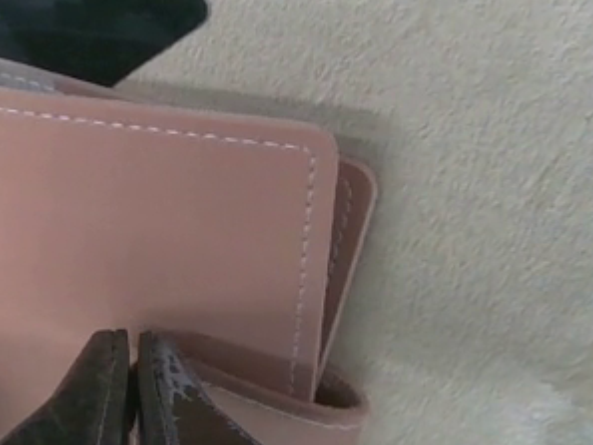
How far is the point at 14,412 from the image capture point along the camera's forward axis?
176mm

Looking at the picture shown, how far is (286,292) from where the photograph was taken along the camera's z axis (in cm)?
14.5

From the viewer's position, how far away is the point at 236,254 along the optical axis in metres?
0.14

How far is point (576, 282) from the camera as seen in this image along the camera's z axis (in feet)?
0.48

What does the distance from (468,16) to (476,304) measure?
0.05 meters

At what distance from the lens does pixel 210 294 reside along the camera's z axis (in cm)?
14.9

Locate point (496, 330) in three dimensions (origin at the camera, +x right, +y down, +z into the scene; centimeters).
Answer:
(3.2, 1.8, 15.3)

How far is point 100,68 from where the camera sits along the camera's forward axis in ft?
0.49

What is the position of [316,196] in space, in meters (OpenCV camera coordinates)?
(0.003, -0.004, 0.137)

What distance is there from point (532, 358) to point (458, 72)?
2.01 inches

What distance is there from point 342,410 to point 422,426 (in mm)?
17

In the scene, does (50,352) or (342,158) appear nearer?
(342,158)

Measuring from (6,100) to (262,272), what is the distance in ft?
0.17

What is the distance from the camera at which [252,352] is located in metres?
0.15

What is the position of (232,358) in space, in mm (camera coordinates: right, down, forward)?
(-12, 24, 153)

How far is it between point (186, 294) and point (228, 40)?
0.04 metres

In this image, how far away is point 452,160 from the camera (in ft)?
0.46

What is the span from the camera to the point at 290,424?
0.15m
